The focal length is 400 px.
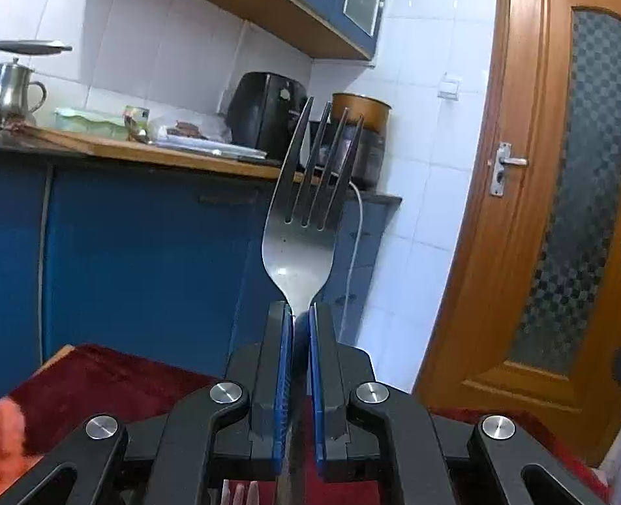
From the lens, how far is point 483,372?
4.252 ft

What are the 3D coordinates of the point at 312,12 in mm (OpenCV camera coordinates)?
(8, -753, 1112)

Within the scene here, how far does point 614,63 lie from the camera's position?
97.6 centimetres

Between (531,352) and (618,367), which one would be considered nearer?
(618,367)

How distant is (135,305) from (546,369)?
1.30 metres

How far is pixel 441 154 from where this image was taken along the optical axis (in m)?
1.40

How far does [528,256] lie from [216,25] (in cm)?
130.1

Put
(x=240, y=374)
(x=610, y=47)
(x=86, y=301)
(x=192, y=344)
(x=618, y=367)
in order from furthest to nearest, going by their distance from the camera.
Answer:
(x=610, y=47)
(x=192, y=344)
(x=86, y=301)
(x=618, y=367)
(x=240, y=374)

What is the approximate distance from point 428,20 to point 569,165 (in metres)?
0.79

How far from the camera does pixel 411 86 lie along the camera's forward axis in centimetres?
143.7

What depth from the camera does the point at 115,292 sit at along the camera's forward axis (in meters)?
0.63

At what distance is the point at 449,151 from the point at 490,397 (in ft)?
2.98

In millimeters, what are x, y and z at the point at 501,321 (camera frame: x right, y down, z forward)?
(649, 247, 1254)

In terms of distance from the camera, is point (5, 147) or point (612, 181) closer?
point (5, 147)

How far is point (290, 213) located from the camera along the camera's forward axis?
146 mm

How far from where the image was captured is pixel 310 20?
116.7 cm

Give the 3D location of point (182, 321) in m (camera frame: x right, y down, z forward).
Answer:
(-0.258, 0.144, 0.786)

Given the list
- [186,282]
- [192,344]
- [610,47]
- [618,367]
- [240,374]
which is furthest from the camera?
[610,47]

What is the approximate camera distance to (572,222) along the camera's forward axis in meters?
1.13

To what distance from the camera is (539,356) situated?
1213 mm

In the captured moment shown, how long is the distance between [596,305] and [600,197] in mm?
359

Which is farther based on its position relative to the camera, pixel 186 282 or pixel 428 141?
pixel 428 141

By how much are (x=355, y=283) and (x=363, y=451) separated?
139.5 cm
